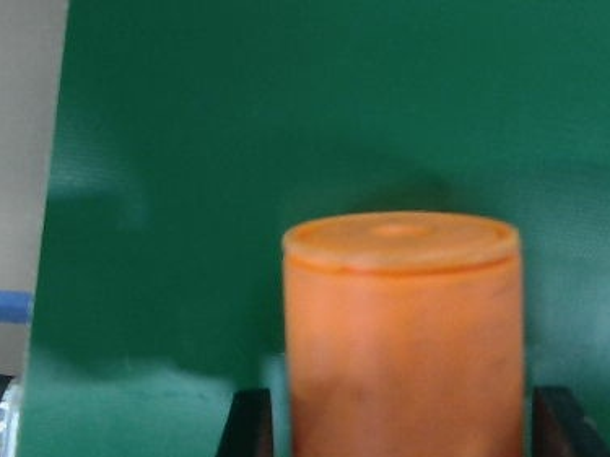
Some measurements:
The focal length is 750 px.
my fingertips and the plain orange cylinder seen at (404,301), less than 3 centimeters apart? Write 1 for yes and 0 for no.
0
